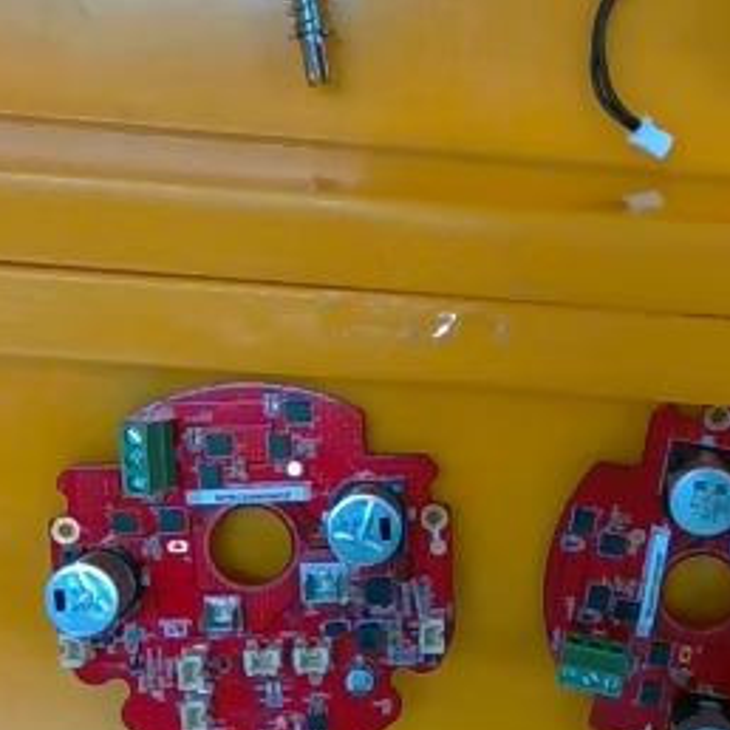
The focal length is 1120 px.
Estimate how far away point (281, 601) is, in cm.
25.7
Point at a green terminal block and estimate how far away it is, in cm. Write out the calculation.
Location: (595, 669)
Edges: (562, 660), (626, 671)
Span in the image = √((626 - 562)² + (671 - 660)²) = 65 px
Real span ≈ 1.5 cm
Depth = focal length · real span / span in the image = 1120 · 1.5 / 65 = 25.8 cm
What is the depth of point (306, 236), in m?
0.18
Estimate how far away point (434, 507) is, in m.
0.26
